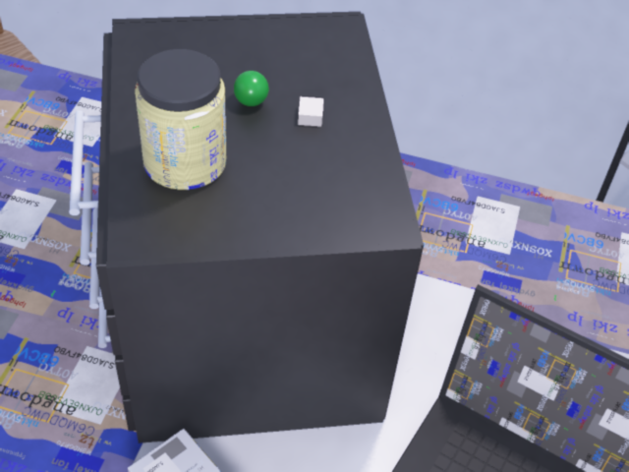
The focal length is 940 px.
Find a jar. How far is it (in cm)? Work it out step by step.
Position in the image: (182, 118)
Opposite edges: (178, 49), (182, 189)
Size in the image = sqrt((182 - 178)^2 + (189 - 49)^2) = 140 px
Real size ≈ 14.3 cm
Distance from the camera = focal length * real size / size in the image = 940 * 14.3 / 140 = 96.0 cm
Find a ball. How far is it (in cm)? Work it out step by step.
Position in the image: (251, 88)
Opposite edges: (251, 71), (251, 105)
Size in the image = 105 - 71 = 34 px
Real size ≈ 3.8 cm
Distance from the camera = focal length * real size / size in the image = 940 * 3.8 / 34 = 105.1 cm
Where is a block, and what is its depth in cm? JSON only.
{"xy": [311, 111], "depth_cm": 105.8}
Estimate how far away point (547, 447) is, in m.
1.185
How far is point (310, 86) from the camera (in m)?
1.111
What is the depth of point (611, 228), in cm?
147.1
